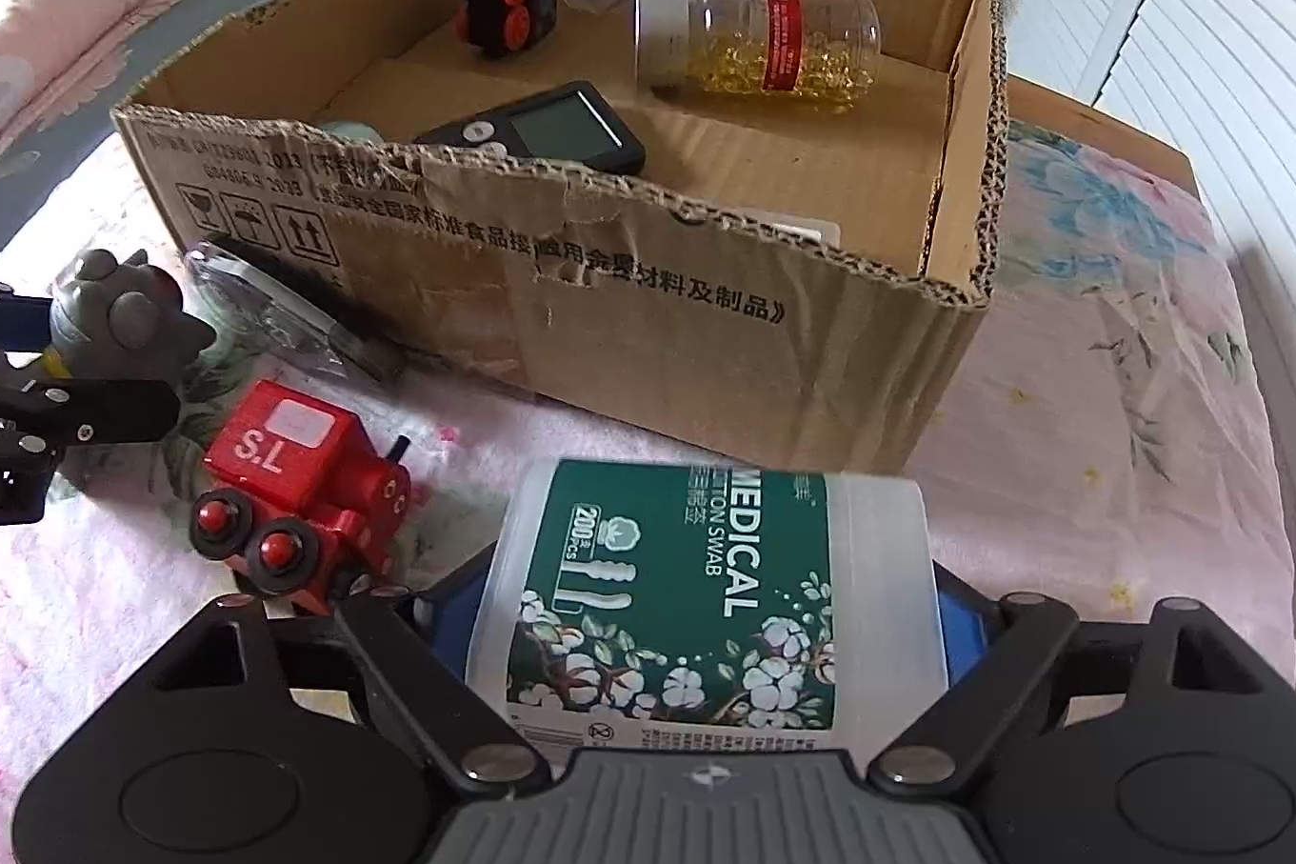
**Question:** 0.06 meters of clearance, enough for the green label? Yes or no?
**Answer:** Yes

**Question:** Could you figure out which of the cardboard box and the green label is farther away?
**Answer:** The cardboard box

